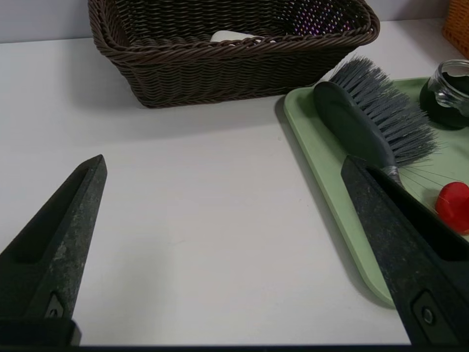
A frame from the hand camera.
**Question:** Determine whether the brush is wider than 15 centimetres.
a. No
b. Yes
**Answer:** a

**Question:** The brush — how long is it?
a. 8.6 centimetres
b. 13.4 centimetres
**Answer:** b

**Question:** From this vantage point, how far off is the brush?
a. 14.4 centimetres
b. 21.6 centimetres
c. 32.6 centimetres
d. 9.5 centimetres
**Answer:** c

